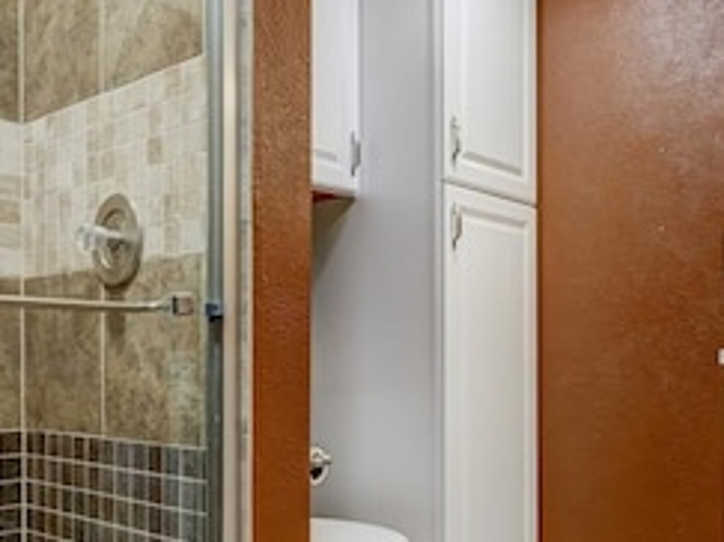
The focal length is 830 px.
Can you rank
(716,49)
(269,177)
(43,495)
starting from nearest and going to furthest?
1. (269,177)
2. (43,495)
3. (716,49)

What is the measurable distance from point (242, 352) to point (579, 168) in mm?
1393

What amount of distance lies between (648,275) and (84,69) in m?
1.45

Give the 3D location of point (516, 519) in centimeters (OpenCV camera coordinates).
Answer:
(46, 72, 231)

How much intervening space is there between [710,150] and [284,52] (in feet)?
4.06

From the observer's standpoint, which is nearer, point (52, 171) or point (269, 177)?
point (269, 177)

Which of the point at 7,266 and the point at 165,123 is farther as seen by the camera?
the point at 7,266

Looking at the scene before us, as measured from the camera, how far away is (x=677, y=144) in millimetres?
2196

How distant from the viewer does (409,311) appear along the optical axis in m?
2.23

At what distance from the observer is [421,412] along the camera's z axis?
7.13 feet

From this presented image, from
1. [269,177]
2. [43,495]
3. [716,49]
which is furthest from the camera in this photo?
[716,49]

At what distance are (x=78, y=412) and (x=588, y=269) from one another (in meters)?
1.41

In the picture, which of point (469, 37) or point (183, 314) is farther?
point (469, 37)

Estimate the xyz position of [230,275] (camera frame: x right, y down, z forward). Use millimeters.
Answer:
(-200, 13, 1388)

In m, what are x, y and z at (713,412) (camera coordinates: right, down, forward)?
(0.92, 0.37, 2.04)

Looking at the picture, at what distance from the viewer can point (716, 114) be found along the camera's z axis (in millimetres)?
2131

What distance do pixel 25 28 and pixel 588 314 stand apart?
60.8 inches

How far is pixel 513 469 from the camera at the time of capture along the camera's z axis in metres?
2.32

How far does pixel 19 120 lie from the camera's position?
1.91 metres

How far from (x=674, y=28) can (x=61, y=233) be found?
5.33 feet

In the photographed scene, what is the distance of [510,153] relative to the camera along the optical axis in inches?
95.2

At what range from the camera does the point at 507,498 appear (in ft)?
7.52

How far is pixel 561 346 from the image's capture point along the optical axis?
7.86 ft
